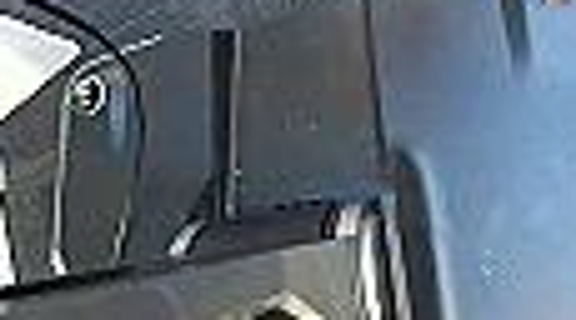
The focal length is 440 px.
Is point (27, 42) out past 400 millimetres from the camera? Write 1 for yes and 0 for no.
1

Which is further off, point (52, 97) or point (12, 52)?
point (52, 97)

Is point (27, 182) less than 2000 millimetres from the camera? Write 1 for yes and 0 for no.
1

